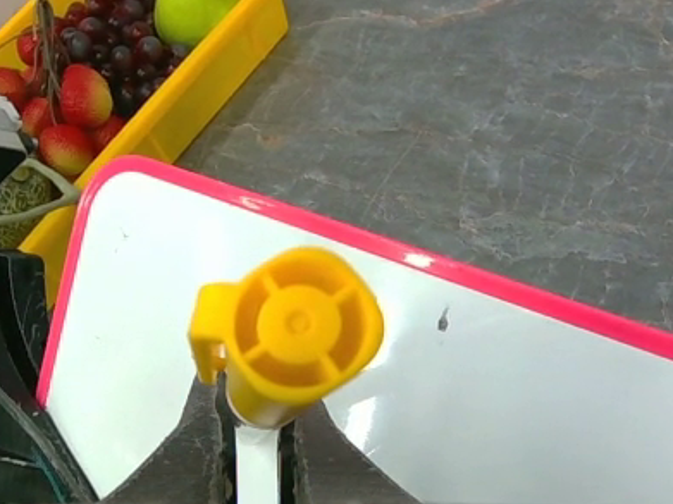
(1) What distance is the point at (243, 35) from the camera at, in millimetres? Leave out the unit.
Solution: 536
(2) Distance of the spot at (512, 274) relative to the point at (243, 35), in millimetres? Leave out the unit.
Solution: 287
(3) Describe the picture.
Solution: A gripper holds a yellow plastic object over a white board with a bright rim, beside a container of fruit on a grey marbled surface.
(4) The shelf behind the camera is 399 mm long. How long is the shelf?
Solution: 399 mm
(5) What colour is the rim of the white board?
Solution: The rim is pink.
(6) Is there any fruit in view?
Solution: Yes, there is fruit at the top left.
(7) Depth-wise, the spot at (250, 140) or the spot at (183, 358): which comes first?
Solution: spot at (183, 358)
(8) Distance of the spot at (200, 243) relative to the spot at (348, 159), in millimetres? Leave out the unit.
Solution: 277
